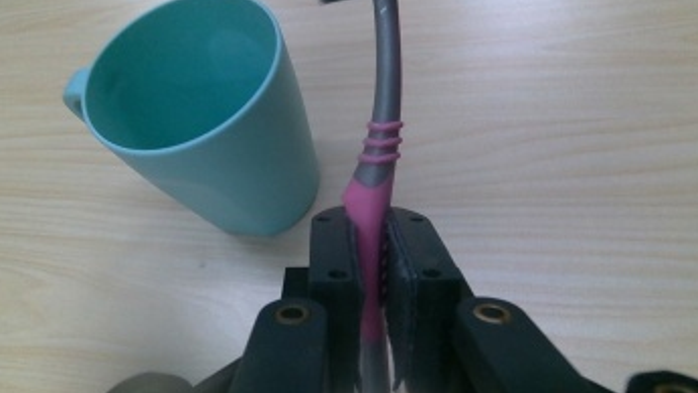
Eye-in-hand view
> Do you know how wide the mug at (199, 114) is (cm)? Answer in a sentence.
The physical width of the mug at (199, 114) comes out to 7.4 cm.
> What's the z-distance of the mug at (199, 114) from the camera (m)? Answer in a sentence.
Along the camera's viewing axis, the mug at (199, 114) is 0.242 m out.
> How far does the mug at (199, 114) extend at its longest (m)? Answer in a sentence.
A ruler laid along the mug at (199, 114) would read about 0.122 m.
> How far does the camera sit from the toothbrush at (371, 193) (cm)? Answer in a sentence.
The toothbrush at (371, 193) appears at a camera distance of 9.5 cm.
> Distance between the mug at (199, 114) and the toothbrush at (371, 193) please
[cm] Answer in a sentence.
In the real scene, the mug at (199, 114) and the toothbrush at (371, 193) are separated by 17.6 cm, point to point.
